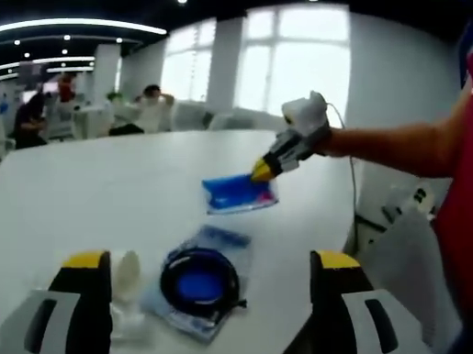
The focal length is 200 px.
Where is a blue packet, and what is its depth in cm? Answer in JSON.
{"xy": [232, 193], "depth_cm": 36.4}
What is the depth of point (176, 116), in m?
2.657
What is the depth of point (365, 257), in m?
1.251
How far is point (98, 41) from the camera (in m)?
3.988
